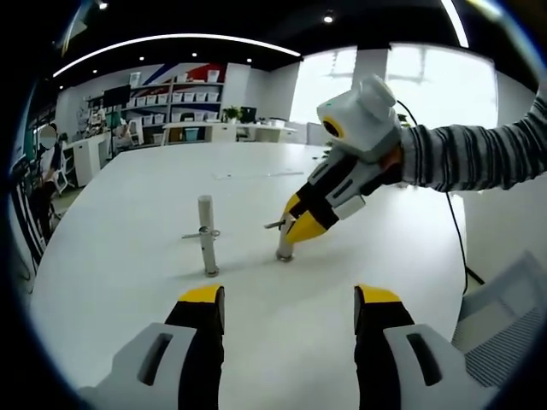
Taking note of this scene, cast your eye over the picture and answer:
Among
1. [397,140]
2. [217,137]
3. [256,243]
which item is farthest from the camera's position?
[217,137]

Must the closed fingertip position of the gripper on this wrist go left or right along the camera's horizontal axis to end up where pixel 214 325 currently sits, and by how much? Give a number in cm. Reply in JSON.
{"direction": "left", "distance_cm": 3.5}

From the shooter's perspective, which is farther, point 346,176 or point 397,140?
point 346,176

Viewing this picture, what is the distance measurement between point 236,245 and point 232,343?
14.0 cm

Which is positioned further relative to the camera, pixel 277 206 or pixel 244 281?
pixel 277 206

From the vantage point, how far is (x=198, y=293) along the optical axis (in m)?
0.085

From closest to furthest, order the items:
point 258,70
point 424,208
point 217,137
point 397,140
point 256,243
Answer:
point 397,140 → point 256,243 → point 424,208 → point 217,137 → point 258,70

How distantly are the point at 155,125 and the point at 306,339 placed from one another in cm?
539.2

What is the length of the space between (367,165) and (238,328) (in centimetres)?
20.2

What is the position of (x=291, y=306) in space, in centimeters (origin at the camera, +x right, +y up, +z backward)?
(0.6, -10.3, -17.2)

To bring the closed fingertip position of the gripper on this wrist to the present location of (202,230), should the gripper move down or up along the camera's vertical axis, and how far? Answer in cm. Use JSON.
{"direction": "up", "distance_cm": 3.8}

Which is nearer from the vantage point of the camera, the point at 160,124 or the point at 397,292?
the point at 397,292

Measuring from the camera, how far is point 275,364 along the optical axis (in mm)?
112

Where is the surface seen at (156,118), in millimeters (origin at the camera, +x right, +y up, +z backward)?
(-3412, 2417, -3465)

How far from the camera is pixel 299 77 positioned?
3767mm

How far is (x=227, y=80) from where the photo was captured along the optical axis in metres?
4.214

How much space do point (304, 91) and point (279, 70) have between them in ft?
5.584

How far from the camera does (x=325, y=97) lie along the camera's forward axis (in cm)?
322.4

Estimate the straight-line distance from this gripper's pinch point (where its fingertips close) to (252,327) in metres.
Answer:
0.069

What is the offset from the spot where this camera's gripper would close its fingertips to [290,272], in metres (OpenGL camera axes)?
(0.003, -0.020, -0.101)

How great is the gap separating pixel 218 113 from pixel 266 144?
439.3 cm

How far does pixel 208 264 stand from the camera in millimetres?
180

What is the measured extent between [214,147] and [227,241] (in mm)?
732

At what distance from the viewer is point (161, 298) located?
5.54 inches

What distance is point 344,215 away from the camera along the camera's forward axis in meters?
0.179

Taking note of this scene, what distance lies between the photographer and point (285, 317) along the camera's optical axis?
0.521 feet

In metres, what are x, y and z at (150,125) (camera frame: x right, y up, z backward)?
(-3.580, 2.241, -3.451)
